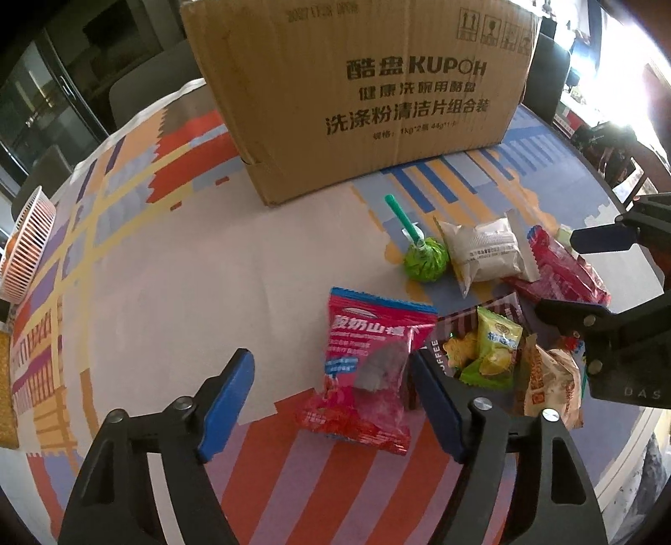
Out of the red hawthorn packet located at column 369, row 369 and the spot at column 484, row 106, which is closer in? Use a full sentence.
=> Measured from the camera, the closer of the red hawthorn packet located at column 369, row 369 and the spot at column 484, row 106 is the red hawthorn packet located at column 369, row 369.
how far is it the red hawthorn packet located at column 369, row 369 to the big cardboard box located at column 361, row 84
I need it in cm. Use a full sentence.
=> In the real scene, the red hawthorn packet located at column 369, row 369 and the big cardboard box located at column 361, row 84 are separated by 14.7 cm, point to point.
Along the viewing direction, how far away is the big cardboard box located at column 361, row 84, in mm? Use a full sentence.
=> The big cardboard box located at column 361, row 84 has a depth from the camera of 109 mm.
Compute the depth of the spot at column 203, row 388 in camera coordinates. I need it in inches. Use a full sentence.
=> Relative to the camera, the spot at column 203, row 388 sits at a depth of 3.1 in.
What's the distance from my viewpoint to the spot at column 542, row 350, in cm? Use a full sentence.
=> From the lens, the spot at column 542, row 350 is about 9.3 cm away.
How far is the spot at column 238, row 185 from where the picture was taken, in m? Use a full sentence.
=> The camera sees the spot at column 238, row 185 at a depth of 0.199 m.
